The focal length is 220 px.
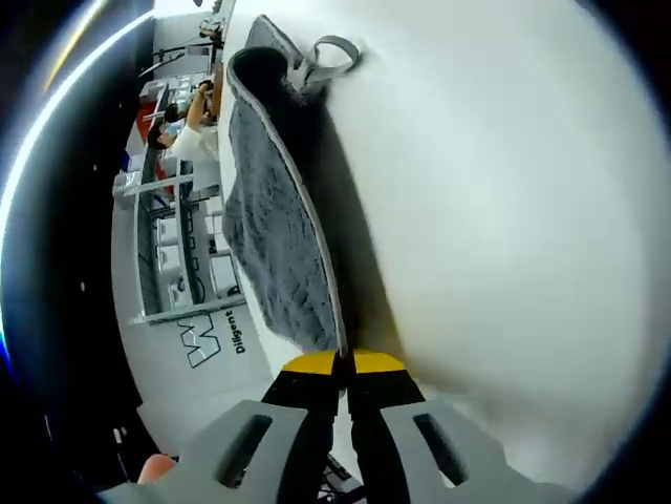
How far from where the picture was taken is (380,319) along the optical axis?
0.113 m

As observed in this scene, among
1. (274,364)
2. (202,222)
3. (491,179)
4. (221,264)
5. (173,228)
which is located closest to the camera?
(491,179)

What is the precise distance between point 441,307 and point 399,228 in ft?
0.117

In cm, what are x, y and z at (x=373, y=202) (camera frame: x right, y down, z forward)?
(1.5, -2.2, 9.8)

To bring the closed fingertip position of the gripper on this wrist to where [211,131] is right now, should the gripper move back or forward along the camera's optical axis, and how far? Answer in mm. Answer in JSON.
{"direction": "forward", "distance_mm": 1131}

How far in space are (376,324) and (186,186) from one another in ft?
11.575

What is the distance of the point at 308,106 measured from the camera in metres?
0.118

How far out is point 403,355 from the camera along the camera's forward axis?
0.101 m

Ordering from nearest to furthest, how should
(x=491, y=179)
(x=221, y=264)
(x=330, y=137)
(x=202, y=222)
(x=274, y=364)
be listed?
(x=491, y=179)
(x=330, y=137)
(x=274, y=364)
(x=221, y=264)
(x=202, y=222)

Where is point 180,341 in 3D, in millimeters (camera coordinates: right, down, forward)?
(-1905, 1087, 2000)

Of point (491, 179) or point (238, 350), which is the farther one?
point (238, 350)

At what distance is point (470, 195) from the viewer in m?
0.058

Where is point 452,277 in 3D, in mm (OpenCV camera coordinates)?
(40, 9, 70)

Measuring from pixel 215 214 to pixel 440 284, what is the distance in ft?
9.283

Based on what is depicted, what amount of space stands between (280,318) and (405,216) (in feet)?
0.862

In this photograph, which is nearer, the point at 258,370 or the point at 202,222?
the point at 258,370

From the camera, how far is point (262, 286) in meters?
0.336

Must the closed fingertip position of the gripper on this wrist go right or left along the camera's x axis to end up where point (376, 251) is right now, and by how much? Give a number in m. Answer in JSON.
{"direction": "right", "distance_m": 0.020}

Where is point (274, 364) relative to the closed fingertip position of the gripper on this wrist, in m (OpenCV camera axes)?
(-0.230, 0.354, 0.569)

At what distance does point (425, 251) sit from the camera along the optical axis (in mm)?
79

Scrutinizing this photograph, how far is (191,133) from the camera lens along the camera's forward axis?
1.134 m

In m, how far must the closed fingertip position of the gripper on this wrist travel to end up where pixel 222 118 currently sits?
1.082

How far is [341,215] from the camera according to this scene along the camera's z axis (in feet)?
0.405

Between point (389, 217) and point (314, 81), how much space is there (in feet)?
0.290

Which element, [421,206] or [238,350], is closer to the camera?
[421,206]

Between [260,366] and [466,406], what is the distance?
2.788 metres

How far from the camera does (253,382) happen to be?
2175 millimetres
